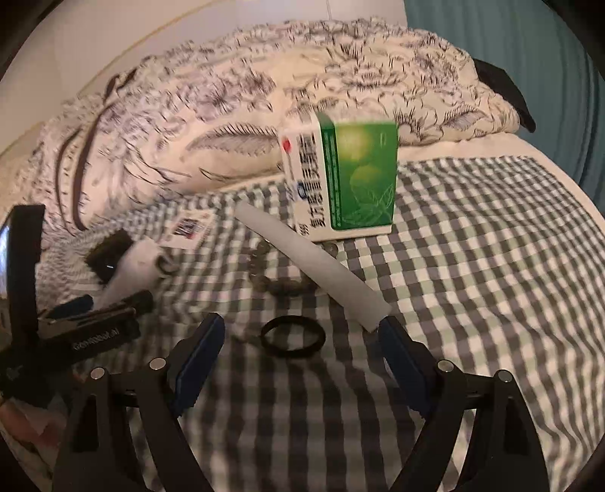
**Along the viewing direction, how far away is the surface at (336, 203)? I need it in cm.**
15.9

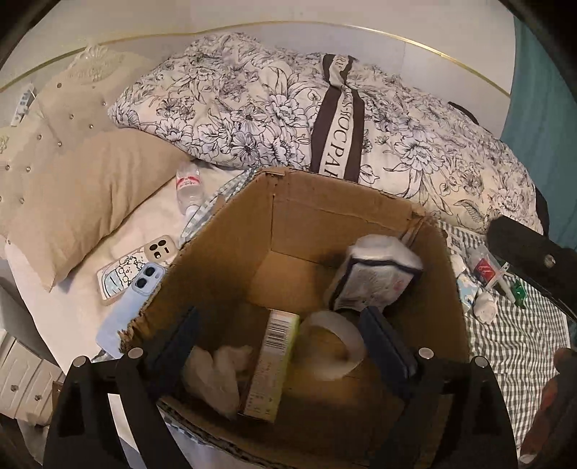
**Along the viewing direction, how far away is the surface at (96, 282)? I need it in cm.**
28.5

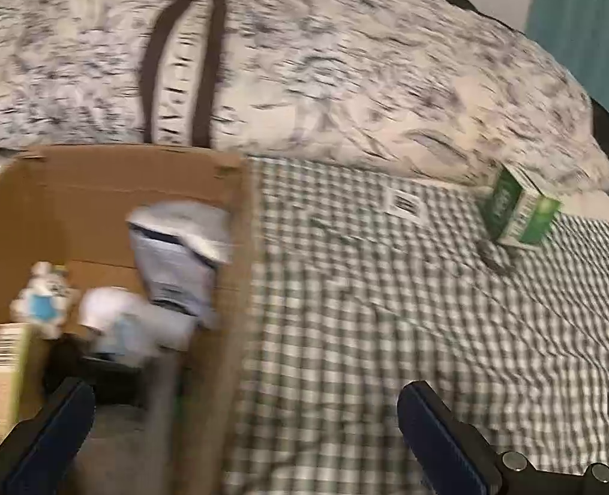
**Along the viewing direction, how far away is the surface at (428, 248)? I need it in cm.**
45.4

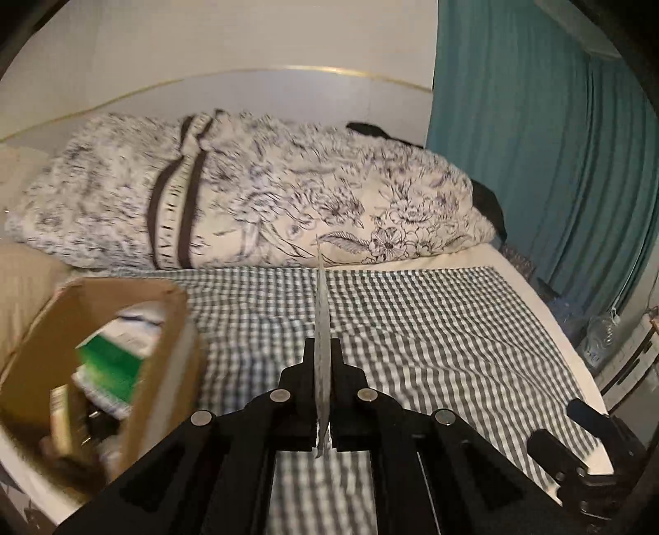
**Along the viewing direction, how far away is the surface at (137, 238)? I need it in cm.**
47.6

